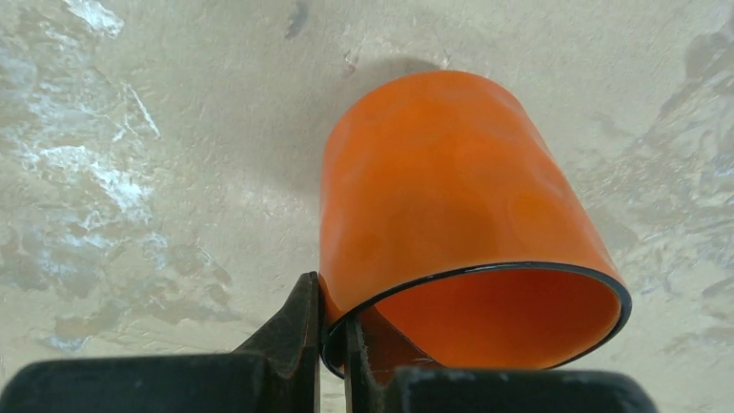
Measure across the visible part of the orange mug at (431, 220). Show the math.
Physical size: about 7.8 cm
Edge pixels: (320, 224), (587, 216)
Size in the image = sqrt((587 - 320)^2 + (224 - 216)^2) = 267 px
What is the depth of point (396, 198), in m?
0.115
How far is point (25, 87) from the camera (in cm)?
16.7
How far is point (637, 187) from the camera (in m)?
0.206
